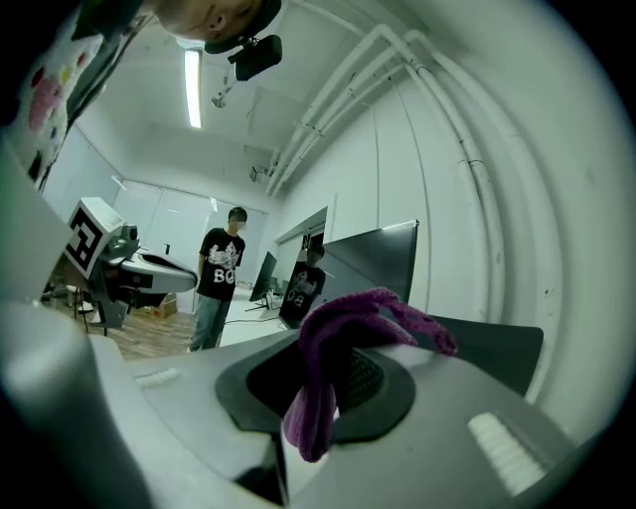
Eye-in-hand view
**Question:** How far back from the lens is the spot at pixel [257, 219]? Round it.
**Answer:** Around 3.3 m.

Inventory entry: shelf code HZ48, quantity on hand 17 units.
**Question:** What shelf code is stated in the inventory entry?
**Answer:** Shelf code HZ48.

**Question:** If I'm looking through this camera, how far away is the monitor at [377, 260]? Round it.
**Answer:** I'd estimate 0.3 m.

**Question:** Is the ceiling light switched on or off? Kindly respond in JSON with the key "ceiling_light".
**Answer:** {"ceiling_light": "on"}

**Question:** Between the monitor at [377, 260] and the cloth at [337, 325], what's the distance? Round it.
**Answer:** Just about 0.3 m.

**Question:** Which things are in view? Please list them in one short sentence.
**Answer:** In view are a purple fabric item, monitors, white pipes, a ceiling light, a black-and-white marker and two people.

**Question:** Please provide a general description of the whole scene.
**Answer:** The photograph is a fisheye view of a white-walled room with pipes running along the wall and ceiling. A purple, fabric-like item lies in the foreground, with dark monitors behind it. One person stands in the background, and another, wearing a cap, is partly visible at the top left.

